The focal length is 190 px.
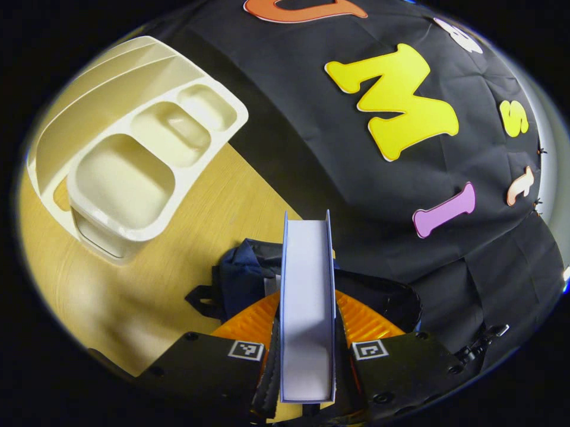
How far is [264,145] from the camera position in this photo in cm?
47.0

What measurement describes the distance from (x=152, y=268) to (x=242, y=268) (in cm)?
15.3

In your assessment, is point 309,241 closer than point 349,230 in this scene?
Yes

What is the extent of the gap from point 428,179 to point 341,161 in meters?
0.291

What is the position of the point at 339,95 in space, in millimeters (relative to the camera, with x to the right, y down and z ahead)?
(123, -330, 357)

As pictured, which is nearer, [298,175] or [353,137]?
[353,137]

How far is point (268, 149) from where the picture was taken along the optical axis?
18.79 inches

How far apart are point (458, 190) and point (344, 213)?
42.3 cm

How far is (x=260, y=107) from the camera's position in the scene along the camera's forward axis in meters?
0.390

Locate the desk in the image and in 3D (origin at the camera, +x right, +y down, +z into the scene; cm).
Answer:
[164,284], at (-17.0, 10.9, 20.2)

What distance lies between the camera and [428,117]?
1.083 ft

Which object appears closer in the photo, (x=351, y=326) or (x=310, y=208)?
(x=351, y=326)

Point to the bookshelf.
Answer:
(129,154)

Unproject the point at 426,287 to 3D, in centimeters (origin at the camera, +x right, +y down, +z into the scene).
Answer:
(57.3, 35.1, 55.2)

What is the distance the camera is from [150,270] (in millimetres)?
193

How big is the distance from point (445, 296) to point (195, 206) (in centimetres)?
100.4

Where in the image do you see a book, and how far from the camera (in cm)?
(307, 308), 10.4 cm

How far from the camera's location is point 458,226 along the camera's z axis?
0.457 meters

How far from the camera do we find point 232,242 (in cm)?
35.8

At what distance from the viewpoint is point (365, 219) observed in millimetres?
579
